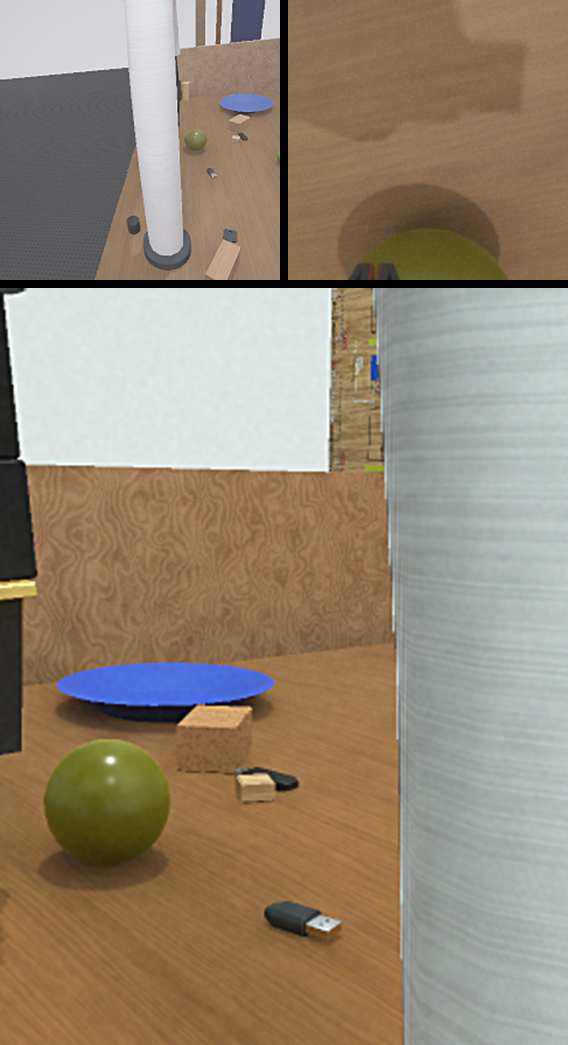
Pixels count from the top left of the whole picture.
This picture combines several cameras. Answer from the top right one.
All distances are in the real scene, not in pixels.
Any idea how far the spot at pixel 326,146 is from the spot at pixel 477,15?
7.4 centimetres
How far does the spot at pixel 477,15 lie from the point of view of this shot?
15.9 centimetres
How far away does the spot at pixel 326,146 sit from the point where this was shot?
18.1 centimetres
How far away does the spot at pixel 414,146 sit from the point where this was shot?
18.1 centimetres
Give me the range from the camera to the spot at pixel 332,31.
16.1 centimetres
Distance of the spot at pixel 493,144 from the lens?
18.1 centimetres
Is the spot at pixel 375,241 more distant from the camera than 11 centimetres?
yes
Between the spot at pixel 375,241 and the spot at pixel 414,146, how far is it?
4.8 centimetres
